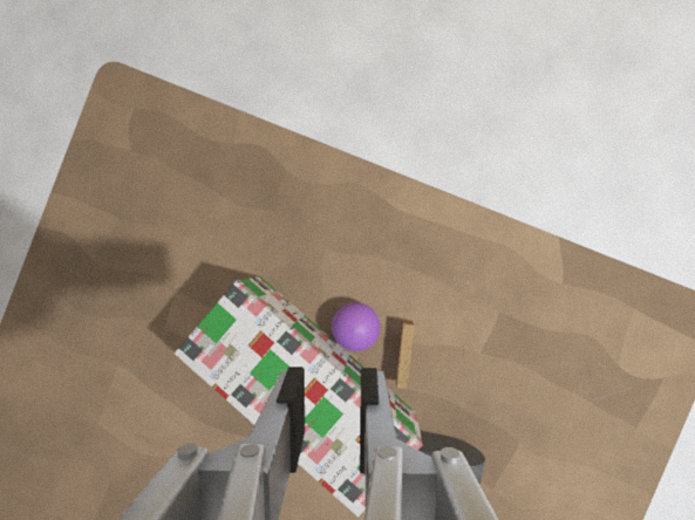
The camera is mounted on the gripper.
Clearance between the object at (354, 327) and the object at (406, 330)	1.8 cm
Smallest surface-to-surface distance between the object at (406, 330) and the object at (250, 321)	0.9 cm
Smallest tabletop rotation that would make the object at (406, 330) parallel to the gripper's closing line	85°
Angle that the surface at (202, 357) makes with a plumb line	90°
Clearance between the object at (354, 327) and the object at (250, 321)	0.5 cm
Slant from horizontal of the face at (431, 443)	90°
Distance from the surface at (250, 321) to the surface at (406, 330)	12.4 cm
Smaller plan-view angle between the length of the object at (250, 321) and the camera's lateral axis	41°
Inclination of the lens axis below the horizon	85°
